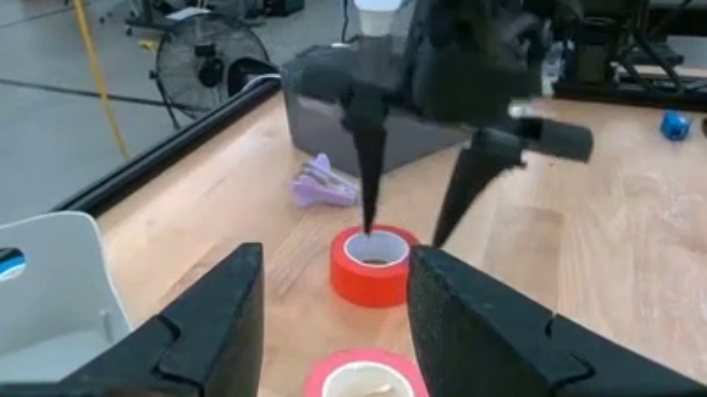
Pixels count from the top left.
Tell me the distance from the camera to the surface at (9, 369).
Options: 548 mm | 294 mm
294 mm
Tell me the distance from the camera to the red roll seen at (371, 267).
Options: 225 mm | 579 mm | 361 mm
361 mm
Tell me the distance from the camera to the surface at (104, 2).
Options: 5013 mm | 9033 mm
5013 mm
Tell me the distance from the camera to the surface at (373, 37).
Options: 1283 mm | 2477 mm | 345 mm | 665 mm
665 mm
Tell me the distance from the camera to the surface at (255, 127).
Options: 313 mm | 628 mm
628 mm
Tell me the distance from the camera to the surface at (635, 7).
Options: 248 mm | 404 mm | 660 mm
660 mm
